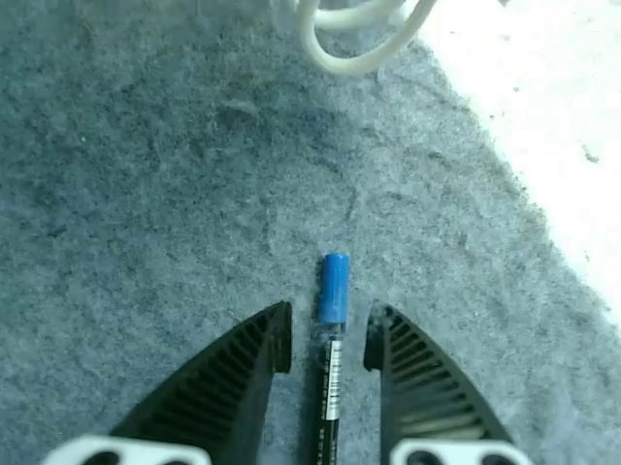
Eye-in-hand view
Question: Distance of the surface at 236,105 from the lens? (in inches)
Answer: 7

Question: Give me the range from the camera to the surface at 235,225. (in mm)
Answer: 164

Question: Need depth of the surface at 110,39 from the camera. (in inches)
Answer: 6

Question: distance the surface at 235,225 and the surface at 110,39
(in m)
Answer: 0.08

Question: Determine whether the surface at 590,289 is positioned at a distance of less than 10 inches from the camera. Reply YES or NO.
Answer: YES

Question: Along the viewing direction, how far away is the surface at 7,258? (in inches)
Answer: 6

